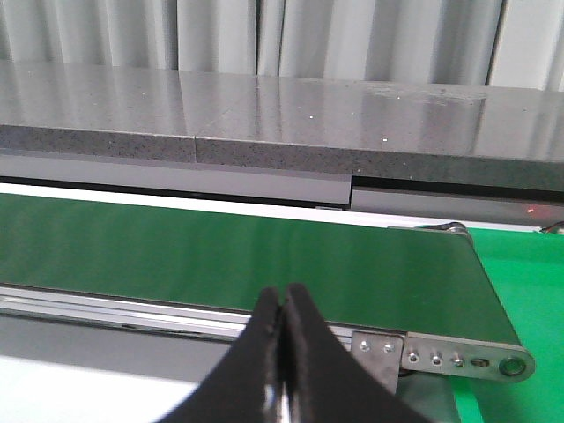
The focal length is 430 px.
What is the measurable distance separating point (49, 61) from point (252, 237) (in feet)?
3.78

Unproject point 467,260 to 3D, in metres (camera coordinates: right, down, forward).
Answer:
(0.162, 0.051, 0.377)

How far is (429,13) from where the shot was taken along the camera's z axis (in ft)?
3.58

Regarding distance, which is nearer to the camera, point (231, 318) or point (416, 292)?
point (231, 318)

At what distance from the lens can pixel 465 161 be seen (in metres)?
0.56

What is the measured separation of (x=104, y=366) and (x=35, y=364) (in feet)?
0.18

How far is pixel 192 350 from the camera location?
1.200ft

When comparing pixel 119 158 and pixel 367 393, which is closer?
pixel 367 393

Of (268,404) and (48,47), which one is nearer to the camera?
(268,404)

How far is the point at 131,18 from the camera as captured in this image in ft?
3.96

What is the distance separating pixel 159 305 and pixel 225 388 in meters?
0.26

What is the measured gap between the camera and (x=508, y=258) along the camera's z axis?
1.649 ft

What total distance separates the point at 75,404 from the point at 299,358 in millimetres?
301

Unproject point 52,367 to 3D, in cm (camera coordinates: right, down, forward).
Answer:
(-17.8, 13.1, 34.3)

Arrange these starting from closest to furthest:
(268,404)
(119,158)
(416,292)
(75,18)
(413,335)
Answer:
(268,404), (413,335), (416,292), (119,158), (75,18)

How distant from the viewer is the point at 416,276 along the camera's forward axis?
1.152 ft

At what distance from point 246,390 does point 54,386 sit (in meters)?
0.32

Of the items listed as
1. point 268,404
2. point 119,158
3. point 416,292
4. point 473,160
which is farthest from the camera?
point 119,158

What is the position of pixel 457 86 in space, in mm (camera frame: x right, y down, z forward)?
(445, -285, 1089)

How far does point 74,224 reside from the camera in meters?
0.42

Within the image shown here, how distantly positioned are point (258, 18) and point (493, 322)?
3.461 feet

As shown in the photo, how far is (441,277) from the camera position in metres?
0.35

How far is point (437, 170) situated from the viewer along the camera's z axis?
57.3cm
